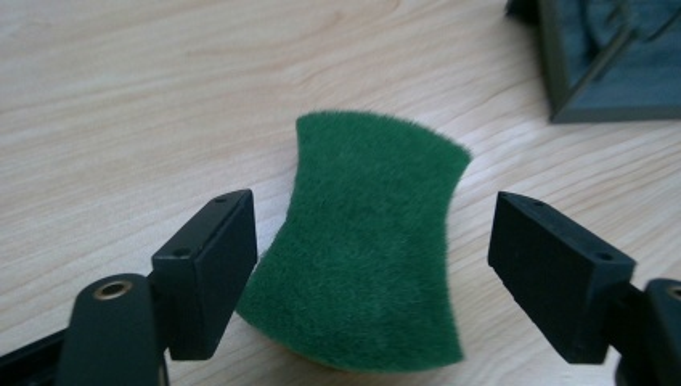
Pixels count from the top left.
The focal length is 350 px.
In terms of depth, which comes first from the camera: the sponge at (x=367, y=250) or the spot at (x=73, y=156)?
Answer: sponge at (x=367, y=250)
